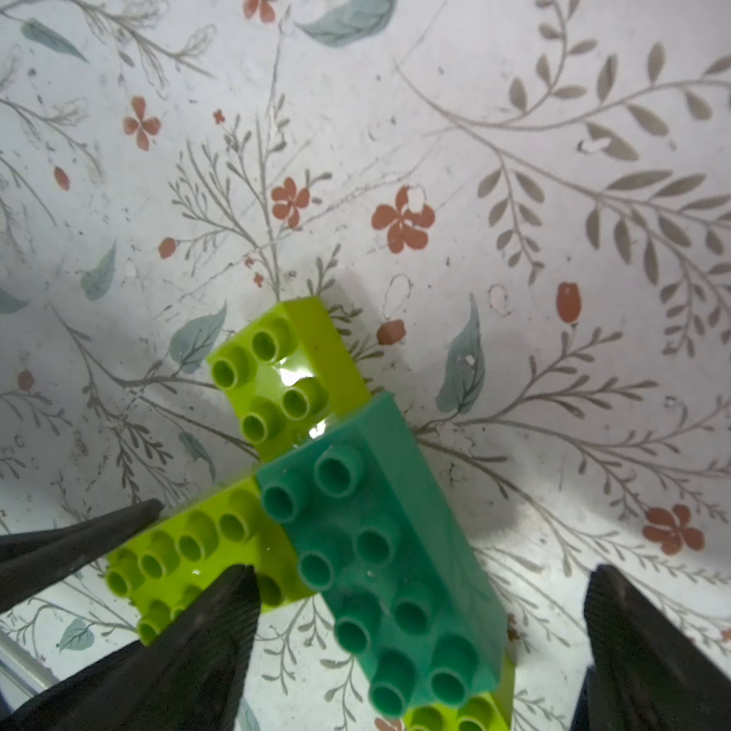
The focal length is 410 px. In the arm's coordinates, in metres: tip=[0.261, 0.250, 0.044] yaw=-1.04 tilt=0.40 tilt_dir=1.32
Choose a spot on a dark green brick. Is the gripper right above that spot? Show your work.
Dark green brick: pixel (387, 556)
Going straight down, the gripper lands at: (425, 591)
Error right in the picture ≈ -0.005 m
Error up in the picture ≈ 0.015 m
Picture right, in the arm's axes = (cos(yaw), sin(yaw)) = (cos(-1.04), sin(-1.04)) = (0.506, -0.862)
Picture up, in the arm's axes = (-sin(yaw), cos(yaw)) = (0.862, 0.506)
Move = error right * picture right + error up * picture up = -0.005 * (0.506, -0.862) + 0.015 * (0.862, 0.506) = (0.010, 0.012) m
Goal = tip + move = (0.261, 0.250) + (0.010, 0.012) = (0.271, 0.262) m
Distance to move = sqrt(0.010^2 + 0.012^2) = 0.016 m
Lined up (within 0.02 m)? 0.016 < 0.02, so yes
